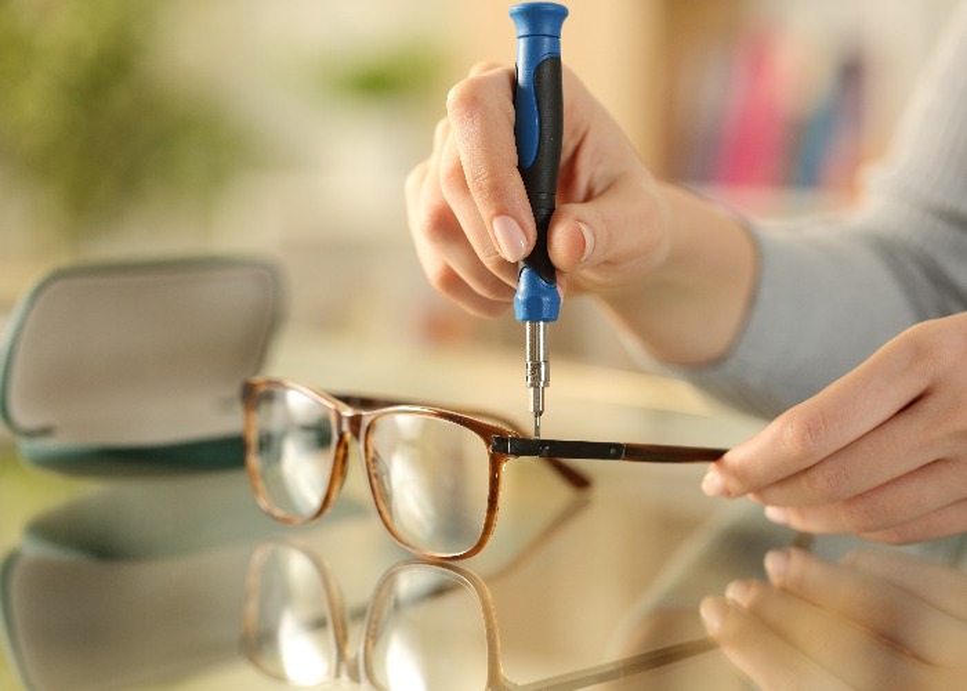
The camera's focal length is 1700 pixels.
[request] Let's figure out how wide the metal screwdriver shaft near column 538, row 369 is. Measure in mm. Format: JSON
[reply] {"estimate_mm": 6}
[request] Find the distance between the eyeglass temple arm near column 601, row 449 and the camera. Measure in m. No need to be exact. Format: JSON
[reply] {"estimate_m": 0.47}
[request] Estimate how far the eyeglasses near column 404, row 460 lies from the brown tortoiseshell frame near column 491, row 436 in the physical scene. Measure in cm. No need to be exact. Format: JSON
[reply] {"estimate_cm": 5}
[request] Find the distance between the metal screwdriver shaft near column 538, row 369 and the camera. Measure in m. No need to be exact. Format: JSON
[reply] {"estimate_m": 0.47}
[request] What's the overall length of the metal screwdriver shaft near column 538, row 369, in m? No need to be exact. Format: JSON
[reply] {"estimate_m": 0.03}
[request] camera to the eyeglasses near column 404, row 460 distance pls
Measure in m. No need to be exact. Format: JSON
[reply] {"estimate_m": 0.52}
